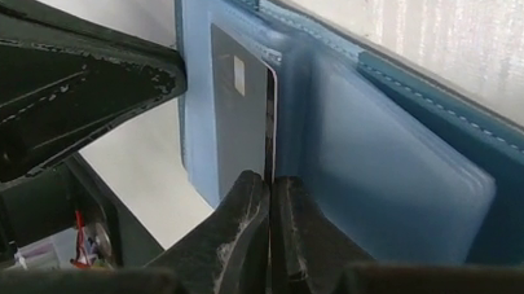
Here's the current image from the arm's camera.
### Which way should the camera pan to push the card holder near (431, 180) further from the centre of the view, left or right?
left

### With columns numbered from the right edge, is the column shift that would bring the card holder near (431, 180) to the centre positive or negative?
positive

